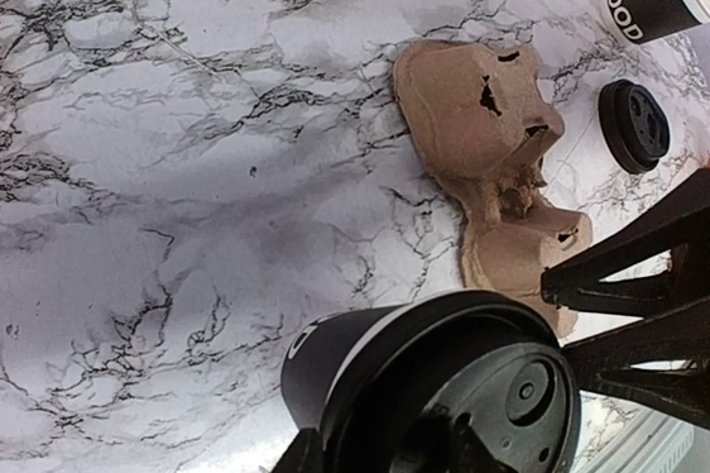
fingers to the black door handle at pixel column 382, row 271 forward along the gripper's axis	not found
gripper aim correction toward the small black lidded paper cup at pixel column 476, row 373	2.1 cm right and 1.6 cm up
